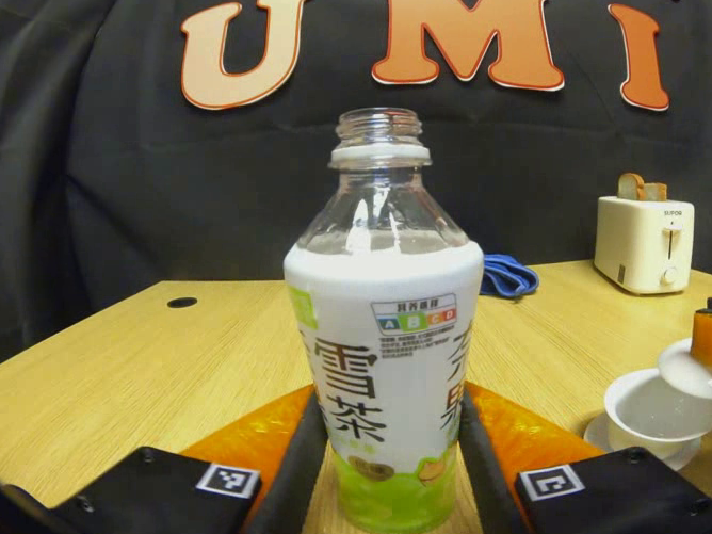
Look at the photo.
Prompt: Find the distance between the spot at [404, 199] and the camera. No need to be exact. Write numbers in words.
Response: nine centimetres

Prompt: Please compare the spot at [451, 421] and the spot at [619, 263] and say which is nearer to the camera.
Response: the spot at [451, 421]

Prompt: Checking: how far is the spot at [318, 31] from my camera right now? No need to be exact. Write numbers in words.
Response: forty-six centimetres

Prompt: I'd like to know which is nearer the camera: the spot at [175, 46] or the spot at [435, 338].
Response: the spot at [435, 338]

